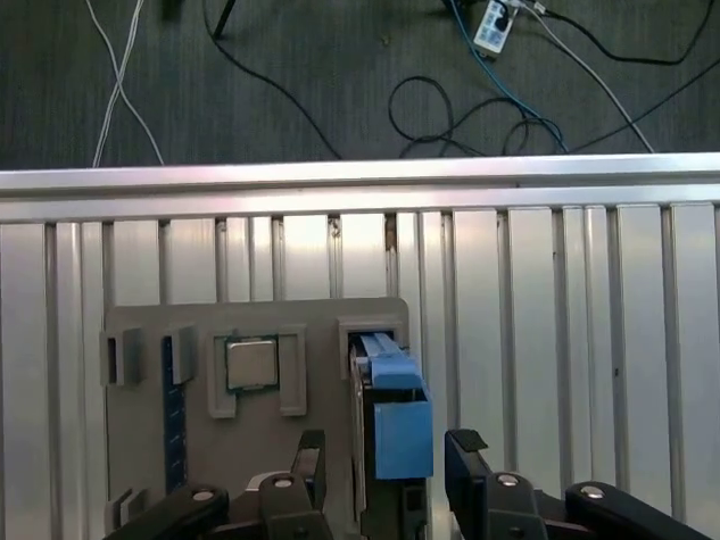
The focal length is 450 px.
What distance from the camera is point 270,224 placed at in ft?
1.045

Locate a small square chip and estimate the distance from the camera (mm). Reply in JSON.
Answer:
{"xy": [251, 364], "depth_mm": 296}

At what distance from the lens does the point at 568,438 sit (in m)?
0.319

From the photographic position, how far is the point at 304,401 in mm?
296

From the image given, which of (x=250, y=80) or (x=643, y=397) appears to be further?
(x=250, y=80)

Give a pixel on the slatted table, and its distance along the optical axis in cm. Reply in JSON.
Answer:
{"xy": [588, 339], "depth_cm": 32.3}

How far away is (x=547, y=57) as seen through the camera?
1.185m

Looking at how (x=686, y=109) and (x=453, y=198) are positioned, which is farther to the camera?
(x=686, y=109)

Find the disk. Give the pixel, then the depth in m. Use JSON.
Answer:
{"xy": [396, 425], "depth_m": 0.158}

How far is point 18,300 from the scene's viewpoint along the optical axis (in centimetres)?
31.3

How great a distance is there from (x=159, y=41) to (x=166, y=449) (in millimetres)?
1201

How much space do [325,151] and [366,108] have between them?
0.154m

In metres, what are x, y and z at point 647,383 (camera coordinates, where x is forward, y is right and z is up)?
(0.320, 0.206, -0.082)

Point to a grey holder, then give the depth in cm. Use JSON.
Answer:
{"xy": [322, 322], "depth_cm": 30.7}

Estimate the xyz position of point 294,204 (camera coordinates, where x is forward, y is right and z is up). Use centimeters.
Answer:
(31.9, -4.6, 4.6)

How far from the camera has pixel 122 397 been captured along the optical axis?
0.304m

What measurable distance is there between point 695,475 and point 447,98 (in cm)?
104.2

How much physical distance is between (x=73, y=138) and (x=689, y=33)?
1.649m

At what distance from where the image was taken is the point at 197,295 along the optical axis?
0.315m

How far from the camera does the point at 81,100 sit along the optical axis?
1.162 meters
